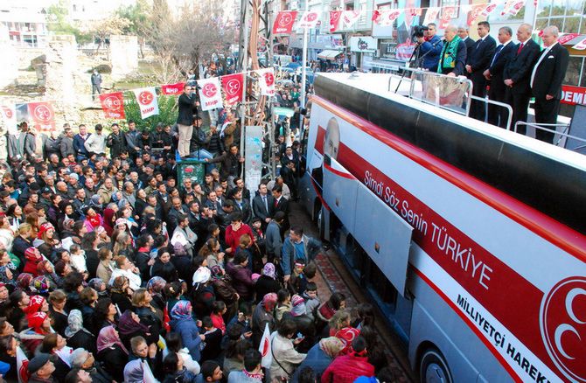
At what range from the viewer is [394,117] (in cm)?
675

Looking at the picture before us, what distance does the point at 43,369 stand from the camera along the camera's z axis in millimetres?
4227

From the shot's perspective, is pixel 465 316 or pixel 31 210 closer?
pixel 465 316

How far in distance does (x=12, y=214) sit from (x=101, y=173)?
228 centimetres

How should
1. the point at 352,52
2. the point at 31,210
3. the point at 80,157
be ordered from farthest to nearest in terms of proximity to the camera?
the point at 352,52
the point at 80,157
the point at 31,210

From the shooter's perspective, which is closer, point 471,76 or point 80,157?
point 471,76

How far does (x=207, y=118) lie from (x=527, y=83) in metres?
15.2

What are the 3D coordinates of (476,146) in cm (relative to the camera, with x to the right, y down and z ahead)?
(186, -46, 488)

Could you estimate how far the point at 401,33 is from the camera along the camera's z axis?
36625 mm

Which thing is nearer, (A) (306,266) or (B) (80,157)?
(A) (306,266)

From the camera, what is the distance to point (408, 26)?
32.4m

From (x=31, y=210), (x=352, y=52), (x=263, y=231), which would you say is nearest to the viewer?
(x=31, y=210)

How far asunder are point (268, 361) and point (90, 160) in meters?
9.04

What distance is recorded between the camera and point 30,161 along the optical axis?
1162cm

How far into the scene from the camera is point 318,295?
28.1ft

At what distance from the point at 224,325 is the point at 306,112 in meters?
9.67

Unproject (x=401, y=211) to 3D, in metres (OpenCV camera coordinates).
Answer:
(1.41, 0.25, 6.19)

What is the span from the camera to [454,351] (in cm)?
488

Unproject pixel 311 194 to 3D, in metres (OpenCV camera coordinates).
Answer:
(0.44, 0.07, 11.30)

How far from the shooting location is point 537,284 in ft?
12.5

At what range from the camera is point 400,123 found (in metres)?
6.59

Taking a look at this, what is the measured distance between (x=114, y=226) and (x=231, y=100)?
4695 millimetres

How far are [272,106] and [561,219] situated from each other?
358 inches
